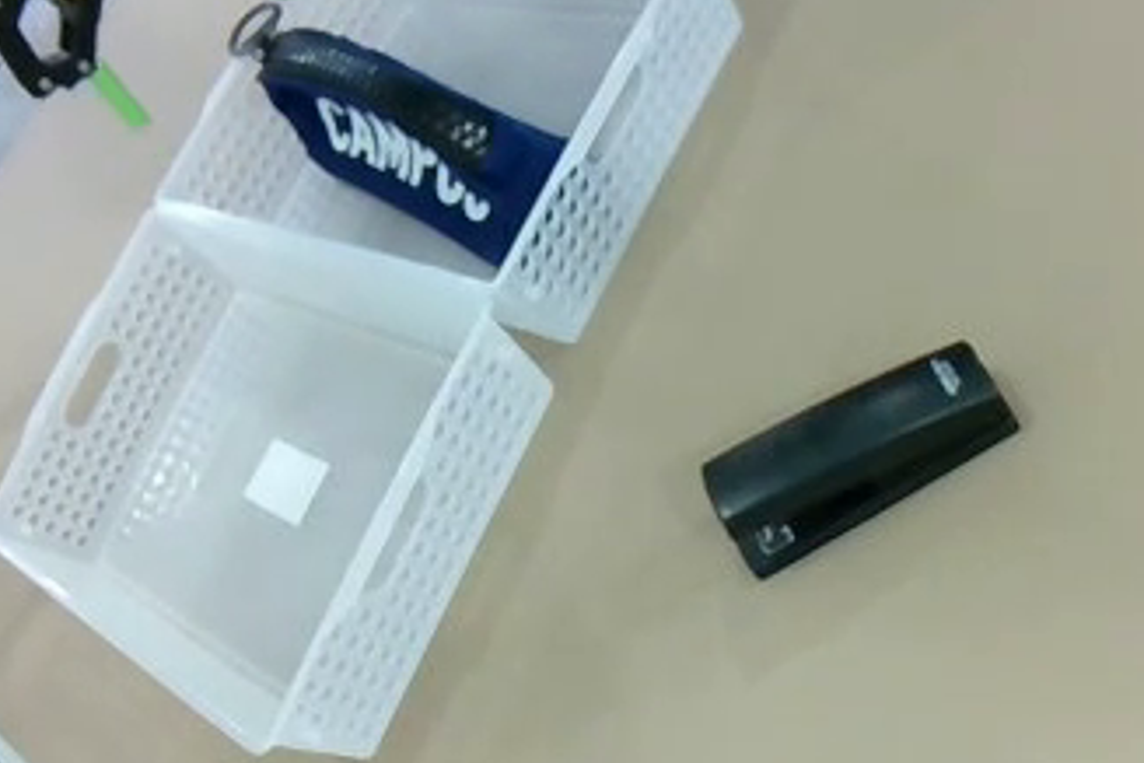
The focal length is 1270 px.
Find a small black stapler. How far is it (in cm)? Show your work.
Pixel: (844, 460)
Endpoints: (724, 527), (988, 374)
Apparent size = sqrt((988 - 724)^2 + (527 - 374)^2) = 305 px
True size ≈ 11.1 cm
Distance from the camera = focal length * true size / apparent size = 1270 * 11.1 / 305 = 46.2 cm
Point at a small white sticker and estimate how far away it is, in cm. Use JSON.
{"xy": [292, 477], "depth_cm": 64.6}
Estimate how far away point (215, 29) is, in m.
0.880
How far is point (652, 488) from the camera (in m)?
0.541
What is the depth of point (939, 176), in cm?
53.2
